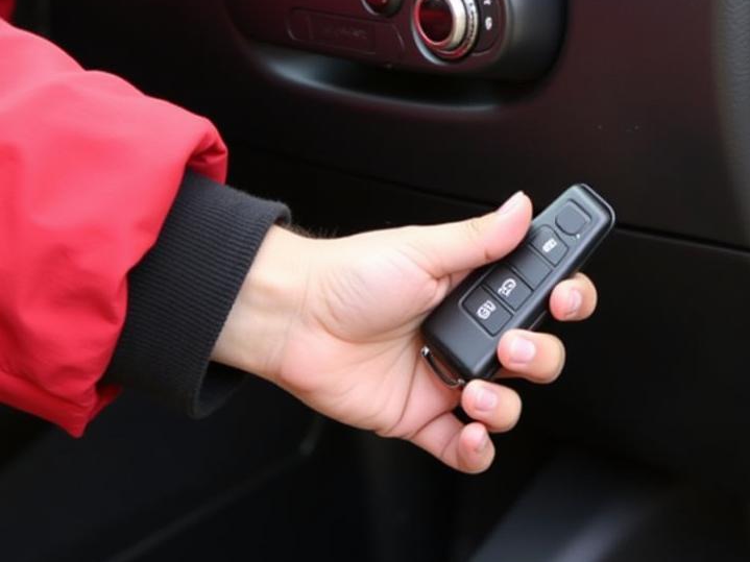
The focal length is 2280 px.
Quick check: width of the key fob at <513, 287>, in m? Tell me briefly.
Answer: Width-wise, the key fob at <513, 287> comes in at 0.030 m.
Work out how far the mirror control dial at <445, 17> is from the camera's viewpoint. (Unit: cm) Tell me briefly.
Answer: The mirror control dial at <445, 17> has a depth from the camera of 91.6 cm.
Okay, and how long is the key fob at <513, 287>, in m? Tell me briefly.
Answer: Lengthwise, the key fob at <513, 287> comes in at around 0.092 m.
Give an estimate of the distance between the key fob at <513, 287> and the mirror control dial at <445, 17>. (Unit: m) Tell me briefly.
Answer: Straight-line distance, the key fob at <513, 287> to the mirror control dial at <445, 17>: 0.117 m.
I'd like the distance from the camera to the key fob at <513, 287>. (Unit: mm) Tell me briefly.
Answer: From where the picture was taken, the key fob at <513, 287> is about 873 mm away.
